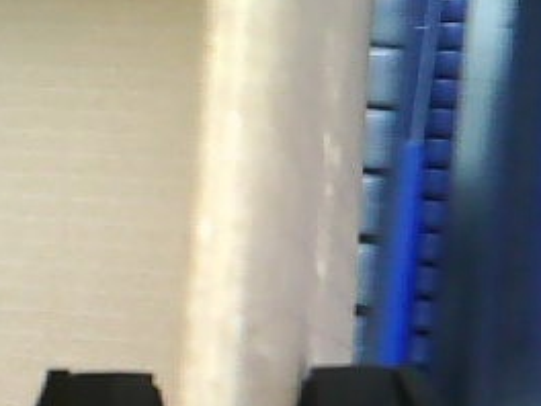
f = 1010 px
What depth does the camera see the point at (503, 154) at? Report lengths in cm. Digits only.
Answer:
42.4
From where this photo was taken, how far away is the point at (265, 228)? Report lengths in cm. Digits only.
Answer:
9.3
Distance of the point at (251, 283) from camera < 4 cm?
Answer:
no
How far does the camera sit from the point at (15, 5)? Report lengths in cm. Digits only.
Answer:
33.3
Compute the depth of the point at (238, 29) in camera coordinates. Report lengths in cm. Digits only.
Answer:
8.9
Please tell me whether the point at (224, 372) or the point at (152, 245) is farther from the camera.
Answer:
point at (152, 245)
